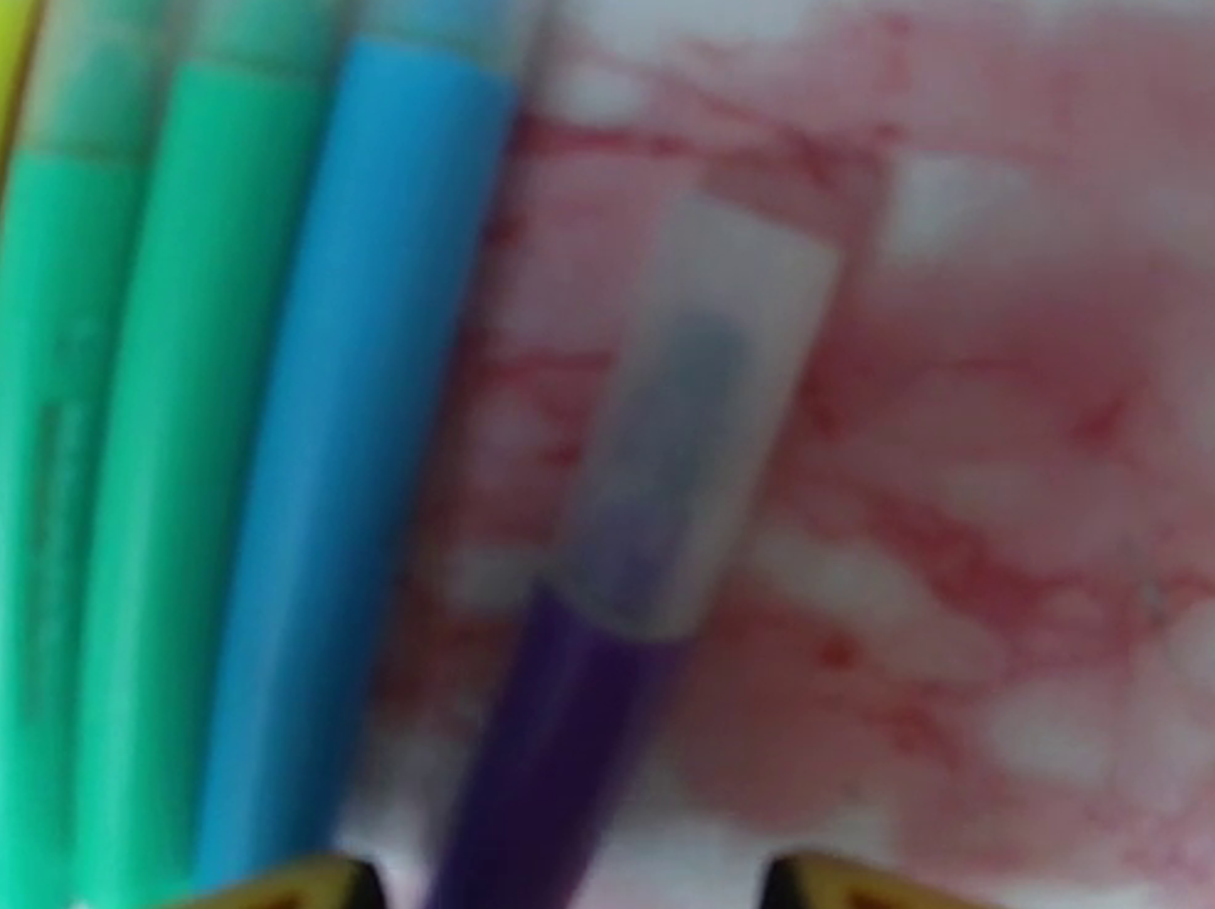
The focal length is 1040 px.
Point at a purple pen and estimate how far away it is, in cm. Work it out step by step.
Position in the image: (550, 782)
Edges: (510, 673), (650, 724)
Apparent span = √((650 − 510)² + (724 − 673)²) = 149 px
True span ≈ 1.4 cm
Depth = focal length × true span ÷ apparent span = 1040 × 1.4 ÷ 149 = 9.8 cm
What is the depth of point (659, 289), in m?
0.092
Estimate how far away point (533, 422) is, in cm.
9.6
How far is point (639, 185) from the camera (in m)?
0.091
